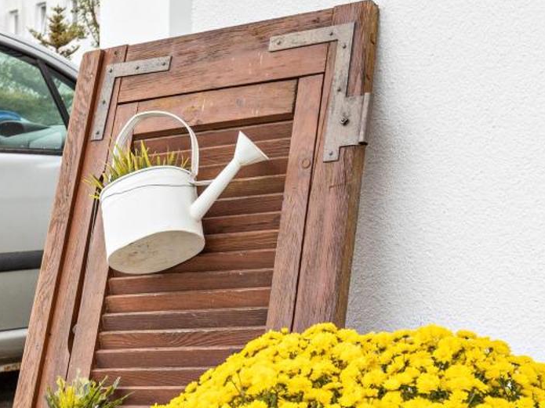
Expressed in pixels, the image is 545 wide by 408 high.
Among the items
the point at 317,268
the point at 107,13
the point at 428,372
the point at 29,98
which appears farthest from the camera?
the point at 107,13

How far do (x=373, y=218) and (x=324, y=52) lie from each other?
1.30ft

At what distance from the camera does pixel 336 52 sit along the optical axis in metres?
2.88

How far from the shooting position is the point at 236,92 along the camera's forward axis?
10.0 feet

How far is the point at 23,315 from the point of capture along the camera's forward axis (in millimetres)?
5492

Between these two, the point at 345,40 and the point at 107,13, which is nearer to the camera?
the point at 345,40

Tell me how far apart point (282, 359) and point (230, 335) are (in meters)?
0.77

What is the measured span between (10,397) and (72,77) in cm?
161

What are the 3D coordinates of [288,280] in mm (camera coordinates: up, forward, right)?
(-166, 2747, 36)

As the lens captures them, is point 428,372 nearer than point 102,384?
Yes

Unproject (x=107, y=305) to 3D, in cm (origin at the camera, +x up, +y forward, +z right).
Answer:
(-25, 312, -40)

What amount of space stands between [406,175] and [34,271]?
9.89 feet

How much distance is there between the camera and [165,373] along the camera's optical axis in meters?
2.92

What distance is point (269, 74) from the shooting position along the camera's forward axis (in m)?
2.98

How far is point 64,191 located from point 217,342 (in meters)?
0.70

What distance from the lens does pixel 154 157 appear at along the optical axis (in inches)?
120

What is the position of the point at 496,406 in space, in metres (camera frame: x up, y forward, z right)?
(-0.31, 1.91, 0.34)

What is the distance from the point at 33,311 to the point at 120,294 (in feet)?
0.86

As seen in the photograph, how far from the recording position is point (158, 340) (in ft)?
9.75

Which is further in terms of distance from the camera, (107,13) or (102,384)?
(107,13)

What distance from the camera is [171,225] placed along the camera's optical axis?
2.84 metres

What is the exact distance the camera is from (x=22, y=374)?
3223 mm

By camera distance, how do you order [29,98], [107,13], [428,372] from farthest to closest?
1. [107,13]
2. [29,98]
3. [428,372]
